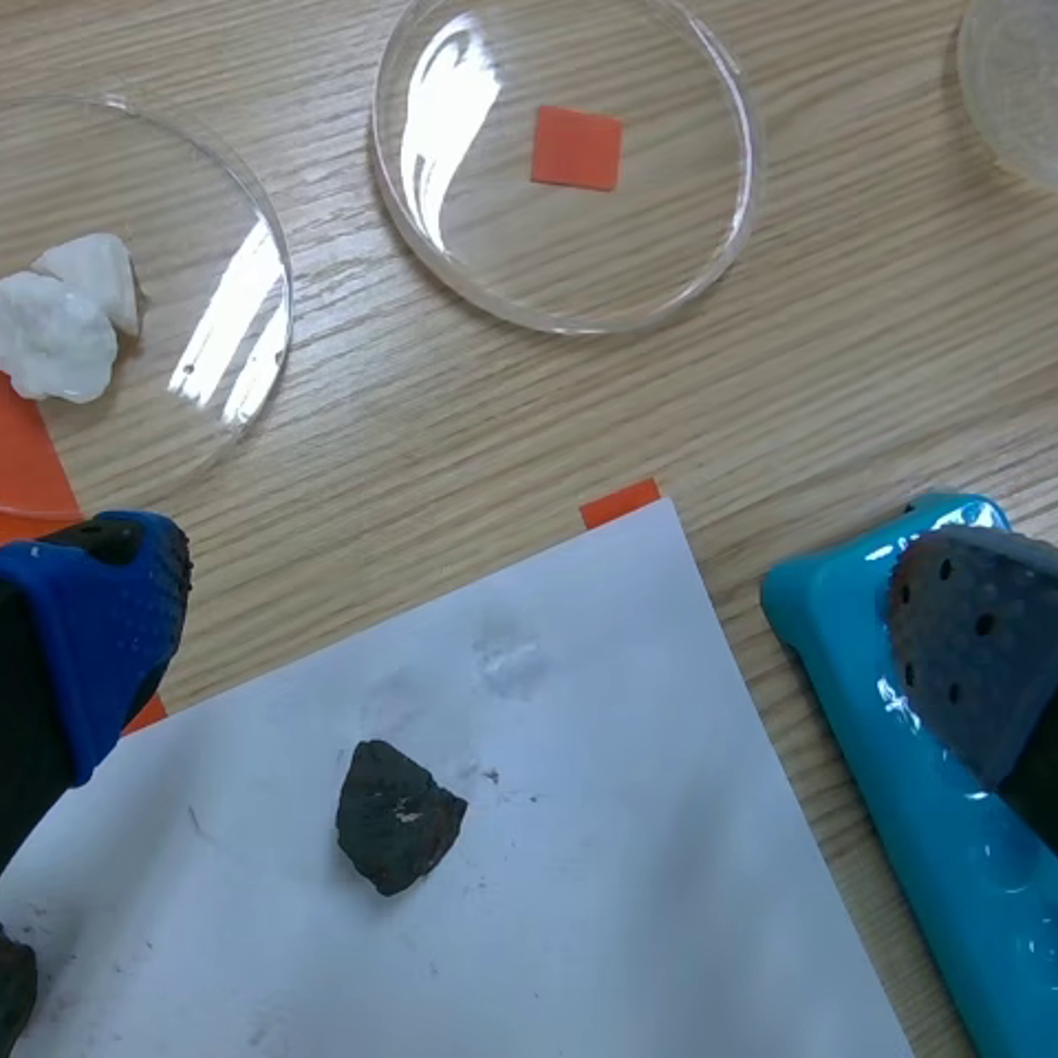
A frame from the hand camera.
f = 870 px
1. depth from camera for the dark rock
The camera sees the dark rock at a depth of 16cm.
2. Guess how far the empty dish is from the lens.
The estimated depth of the empty dish from the camera is 22cm.
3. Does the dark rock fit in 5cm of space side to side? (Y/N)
Y
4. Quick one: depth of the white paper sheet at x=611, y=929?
The depth of the white paper sheet is 19cm.
